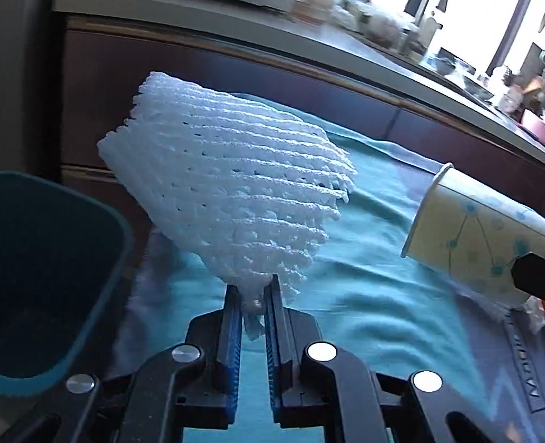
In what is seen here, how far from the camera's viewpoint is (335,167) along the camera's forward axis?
4.97 inches

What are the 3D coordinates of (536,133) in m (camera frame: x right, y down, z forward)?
(1.280, -0.389, 1.239)

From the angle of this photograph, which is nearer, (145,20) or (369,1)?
(145,20)

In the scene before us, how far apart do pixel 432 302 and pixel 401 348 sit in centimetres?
7.2

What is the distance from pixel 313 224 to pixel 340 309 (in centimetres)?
13.2

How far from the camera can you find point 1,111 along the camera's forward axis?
43.4 centimetres

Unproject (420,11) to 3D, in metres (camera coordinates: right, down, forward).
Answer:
(0.598, -0.810, 1.071)

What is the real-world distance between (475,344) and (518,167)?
1113 mm

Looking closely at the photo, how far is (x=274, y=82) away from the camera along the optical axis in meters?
0.631

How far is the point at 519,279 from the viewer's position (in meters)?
0.131

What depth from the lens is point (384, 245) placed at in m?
0.308

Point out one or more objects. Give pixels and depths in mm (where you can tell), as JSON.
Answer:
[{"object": "white foam fruit net", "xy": [230, 180]}, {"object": "blue waste bin", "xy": [8, 280], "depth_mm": 313}, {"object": "cup", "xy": [478, 238]}]

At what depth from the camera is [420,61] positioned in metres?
1.181

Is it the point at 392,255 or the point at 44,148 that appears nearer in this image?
the point at 392,255

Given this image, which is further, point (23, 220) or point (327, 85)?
point (327, 85)

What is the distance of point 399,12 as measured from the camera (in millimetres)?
1060

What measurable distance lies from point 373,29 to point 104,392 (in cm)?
132.5

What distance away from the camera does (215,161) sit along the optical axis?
11.8 centimetres
